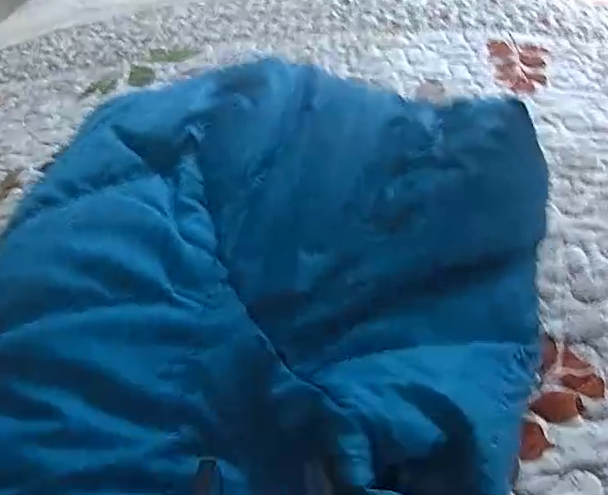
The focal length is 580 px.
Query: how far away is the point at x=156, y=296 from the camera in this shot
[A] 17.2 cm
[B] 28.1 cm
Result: A
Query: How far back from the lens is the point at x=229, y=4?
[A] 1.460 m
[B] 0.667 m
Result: B
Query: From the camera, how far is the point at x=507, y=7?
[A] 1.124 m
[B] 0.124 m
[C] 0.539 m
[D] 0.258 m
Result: C
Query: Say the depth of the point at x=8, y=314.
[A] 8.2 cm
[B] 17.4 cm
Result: B
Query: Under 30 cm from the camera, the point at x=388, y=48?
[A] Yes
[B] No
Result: B
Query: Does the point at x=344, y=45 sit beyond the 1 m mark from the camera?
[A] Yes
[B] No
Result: B
